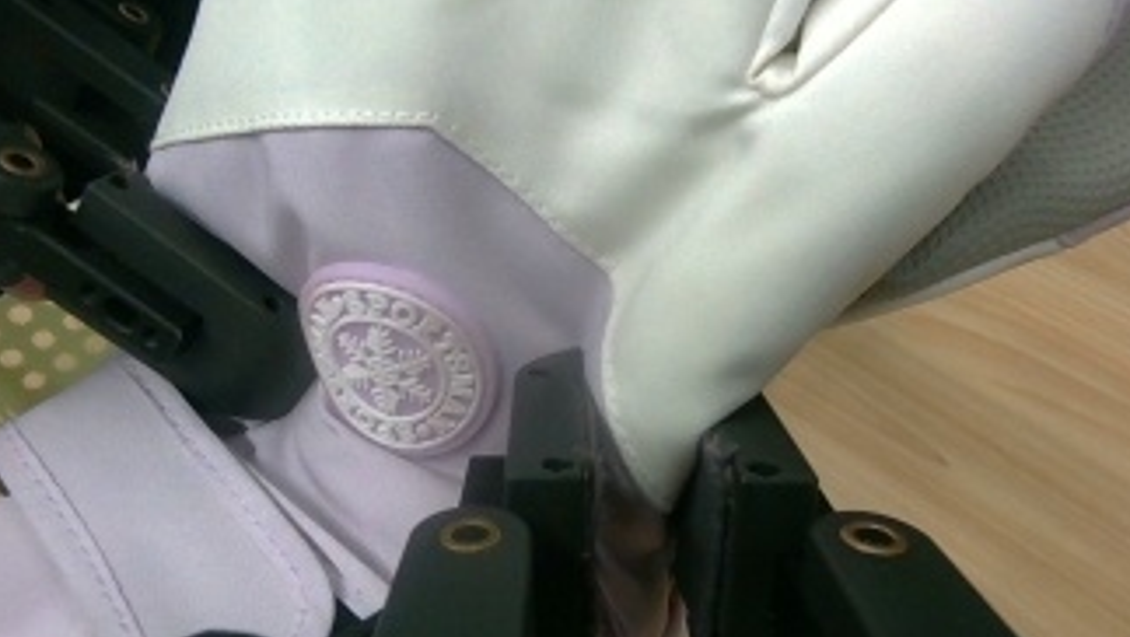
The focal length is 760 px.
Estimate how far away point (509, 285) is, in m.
0.093
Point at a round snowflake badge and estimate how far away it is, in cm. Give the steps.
Location: (397, 355)
Endpoints: (310, 289), (479, 430)
Size in the image = √((479 − 310)² + (430 − 289)²) = 220 px
Real size ≈ 2.8 cm
Distance = focal length × real size / size in the image = 760 × 2.8 / 220 = 9.7 cm
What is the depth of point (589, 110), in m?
0.085
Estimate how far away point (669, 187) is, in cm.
8.6
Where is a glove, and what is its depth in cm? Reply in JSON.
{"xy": [582, 159], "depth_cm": 8.7}
